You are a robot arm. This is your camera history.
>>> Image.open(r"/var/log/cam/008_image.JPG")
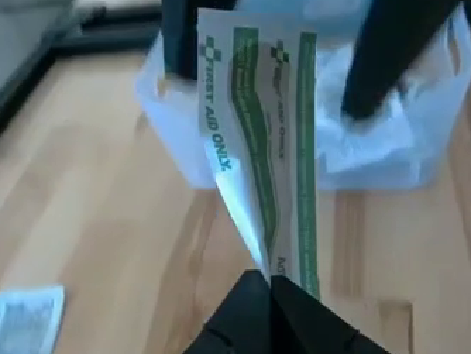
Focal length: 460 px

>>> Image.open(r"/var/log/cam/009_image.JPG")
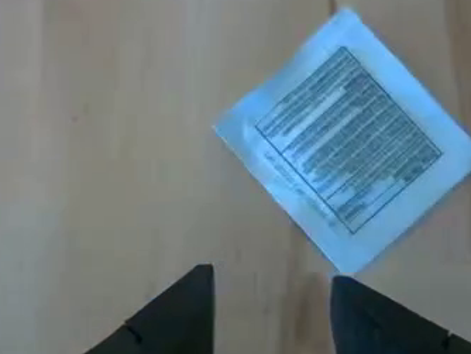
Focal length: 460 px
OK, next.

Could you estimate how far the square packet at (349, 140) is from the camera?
about 0.128 m

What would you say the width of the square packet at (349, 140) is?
about 0.053 m

